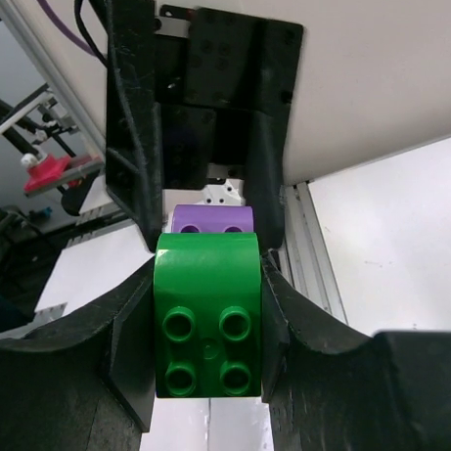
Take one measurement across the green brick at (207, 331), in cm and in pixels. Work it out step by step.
Actual size: about 4.8 cm
Edge pixels: (207, 234), (207, 396)
Size in the image = 396 - 234 = 162 px
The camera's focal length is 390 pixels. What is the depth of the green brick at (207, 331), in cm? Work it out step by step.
Distance = focal length * actual size / size in the image = 390 * 4.8 / 162 = 11.6 cm
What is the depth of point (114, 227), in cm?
101.8
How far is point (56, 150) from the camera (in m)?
1.797
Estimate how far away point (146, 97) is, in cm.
17.9
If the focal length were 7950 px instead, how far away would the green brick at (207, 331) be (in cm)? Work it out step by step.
Distance = focal length * actual size / size in the image = 7950 * 4.8 / 162 = 235.6 cm
